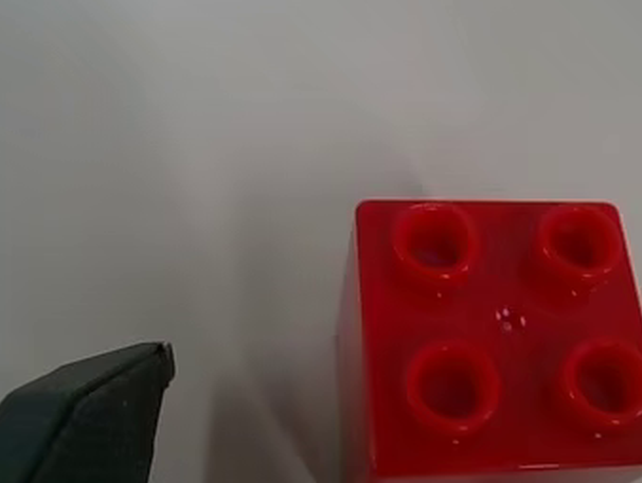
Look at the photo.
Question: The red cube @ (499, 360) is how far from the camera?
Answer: Approximately 8.6 centimetres.

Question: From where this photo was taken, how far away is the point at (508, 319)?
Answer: Approximately 8.8 centimetres.

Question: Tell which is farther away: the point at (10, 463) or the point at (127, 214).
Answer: The point at (127, 214).

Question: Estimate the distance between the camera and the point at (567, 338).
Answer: Approximately 8.8 centimetres.

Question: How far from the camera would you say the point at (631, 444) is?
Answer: Approximately 8.2 centimetres.

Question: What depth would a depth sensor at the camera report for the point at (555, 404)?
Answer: Approximately 8.3 centimetres.

